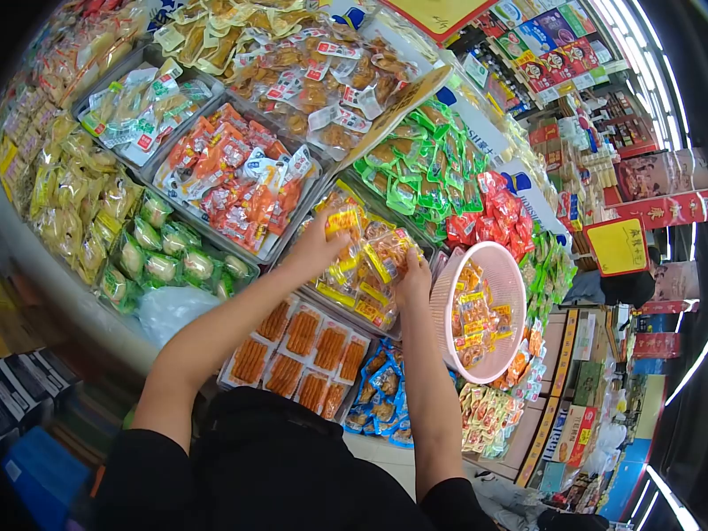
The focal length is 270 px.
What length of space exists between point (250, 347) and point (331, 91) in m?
0.51

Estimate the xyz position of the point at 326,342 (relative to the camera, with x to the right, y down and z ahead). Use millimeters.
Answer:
(-60, 165, 570)

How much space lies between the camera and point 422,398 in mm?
371

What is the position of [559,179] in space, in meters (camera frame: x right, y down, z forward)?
(1.986, -0.877, 2.018)

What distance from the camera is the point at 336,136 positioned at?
1.607ft

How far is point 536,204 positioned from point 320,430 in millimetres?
811

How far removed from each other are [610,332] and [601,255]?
4044 mm

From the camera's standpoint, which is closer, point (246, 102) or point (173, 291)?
point (173, 291)

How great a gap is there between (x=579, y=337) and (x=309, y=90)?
88.06 inches

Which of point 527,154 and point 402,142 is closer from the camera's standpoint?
point 402,142

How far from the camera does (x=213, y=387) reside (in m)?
0.45

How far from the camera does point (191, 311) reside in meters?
0.41

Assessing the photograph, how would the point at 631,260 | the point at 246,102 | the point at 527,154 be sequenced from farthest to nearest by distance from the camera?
the point at 527,154, the point at 631,260, the point at 246,102

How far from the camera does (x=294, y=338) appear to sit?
52.4cm

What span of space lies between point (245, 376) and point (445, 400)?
0.36 meters

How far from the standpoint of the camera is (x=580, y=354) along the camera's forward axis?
1.37 metres

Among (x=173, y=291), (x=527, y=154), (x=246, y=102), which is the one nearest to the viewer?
(x=173, y=291)

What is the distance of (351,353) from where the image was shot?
59.7cm

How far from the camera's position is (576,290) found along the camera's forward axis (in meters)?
2.16

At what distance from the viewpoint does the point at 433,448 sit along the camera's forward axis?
1.024 ft

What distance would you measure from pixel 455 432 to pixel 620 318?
457.4 cm

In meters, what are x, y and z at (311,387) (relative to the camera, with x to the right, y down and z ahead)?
(-0.094, 0.257, 0.537)
